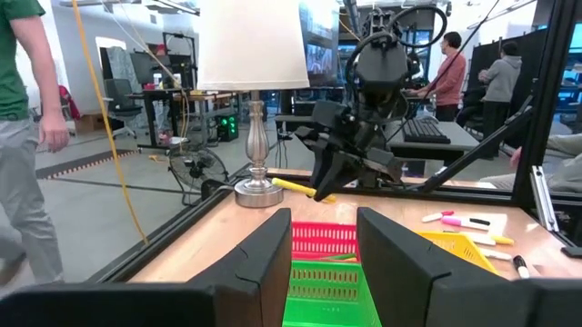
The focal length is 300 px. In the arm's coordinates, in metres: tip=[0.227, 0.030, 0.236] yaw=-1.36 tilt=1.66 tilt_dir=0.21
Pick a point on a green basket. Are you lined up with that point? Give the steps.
Green basket: at (330, 302)
Going straight down, the gripper lands: below the image
Error right in the image ≈ 0.041 m
Error up in the image ≈ 0.246 m
Image right, in the arm's axes = (cos(yaw), sin(yaw)) = (cos(-1.36), sin(-1.36)) = (0.209, -0.978)
Image up, in the arm's axes = (-sin(yaw), cos(yaw)) = (0.978, 0.209)
Move = error right * image right + error up * image up = 0.041 * (0.209, -0.978) + 0.246 * (0.978, 0.209) = (0.249, 0.011) m
New position = tip + move = (0.227, 0.030) + (0.249, 0.011) = (0.476, 0.041) m
Length of the move = sqrt(0.249^2 + 0.011^2) = 0.249 m
Lined up (within 0.02 m)? 0.249 >= 0.02, so no
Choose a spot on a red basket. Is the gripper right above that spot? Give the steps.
Red basket: at (324, 240)
Going straight down, the gripper lands: below the image
Error right in the image ≈ 0.045 m
Error up in the image ≈ 0.381 m
Image right, in the arm's axes = (cos(yaw), sin(yaw)) = (cos(-1.36), sin(-1.36)) = (0.209, -0.978)
Image up, in the arm's axes = (-sin(yaw), cos(yaw)) = (0.978, 0.209)
Move = error right * image right + error up * image up = 0.045 * (0.209, -0.978) + 0.381 * (0.978, 0.209) = (0.382, 0.036) m
New position = tip + move = (0.227, 0.030) + (0.382, 0.036) = (0.609, 0.066) m
Length of the move = sqrt(0.382^2 + 0.036^2) = 0.384 m
Lined up (within 0.02 m)? 0.384 >= 0.02, so no
